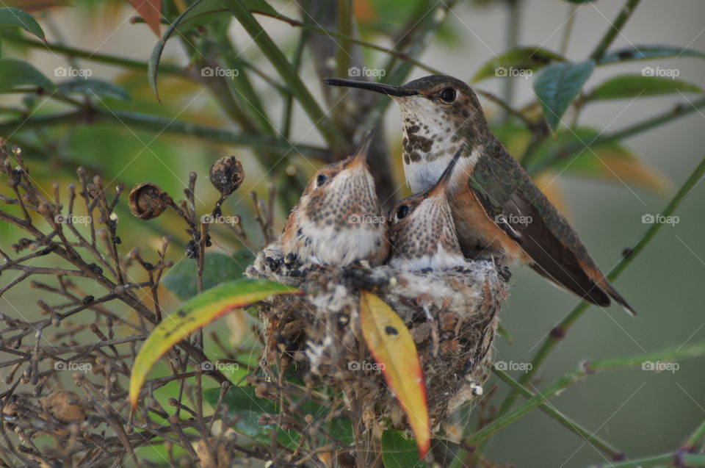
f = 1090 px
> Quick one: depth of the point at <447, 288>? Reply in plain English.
Roughly 8.3 inches from the viewpoint.
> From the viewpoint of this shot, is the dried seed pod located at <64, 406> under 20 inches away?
yes
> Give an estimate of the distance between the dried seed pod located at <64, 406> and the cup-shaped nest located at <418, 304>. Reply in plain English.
Estimated: 2.8 inches.
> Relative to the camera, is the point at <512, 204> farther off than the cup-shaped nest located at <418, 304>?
yes
